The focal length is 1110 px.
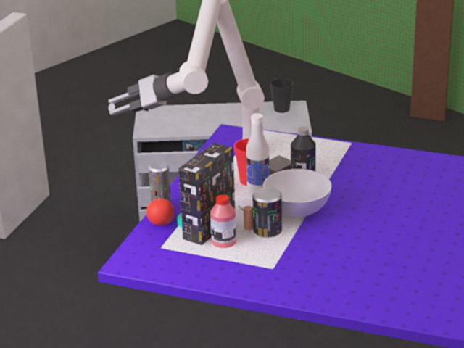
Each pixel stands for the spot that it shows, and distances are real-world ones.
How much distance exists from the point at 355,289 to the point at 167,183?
592 millimetres

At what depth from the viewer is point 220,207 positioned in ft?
8.902

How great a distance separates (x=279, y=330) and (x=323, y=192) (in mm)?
1110

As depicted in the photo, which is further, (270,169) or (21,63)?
(21,63)

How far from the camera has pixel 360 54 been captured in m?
5.710

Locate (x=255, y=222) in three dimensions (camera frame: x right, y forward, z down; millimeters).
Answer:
(59, 2781, 123)

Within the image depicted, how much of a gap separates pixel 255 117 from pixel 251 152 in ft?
0.317

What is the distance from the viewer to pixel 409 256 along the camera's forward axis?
269.7cm

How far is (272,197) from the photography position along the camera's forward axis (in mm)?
2747

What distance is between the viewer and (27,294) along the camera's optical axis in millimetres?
4136

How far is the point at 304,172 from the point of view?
294.8 cm

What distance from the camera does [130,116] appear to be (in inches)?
215.14

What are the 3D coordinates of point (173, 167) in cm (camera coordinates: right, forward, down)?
(-21.7, 411.3, -2.6)

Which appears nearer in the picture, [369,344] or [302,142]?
[302,142]

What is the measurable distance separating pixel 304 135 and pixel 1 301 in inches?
64.78

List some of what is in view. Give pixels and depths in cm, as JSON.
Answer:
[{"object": "bowl", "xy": [300, 191], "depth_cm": 295.3}]

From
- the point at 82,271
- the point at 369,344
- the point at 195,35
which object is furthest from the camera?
the point at 82,271

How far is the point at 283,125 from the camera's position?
422.5 cm
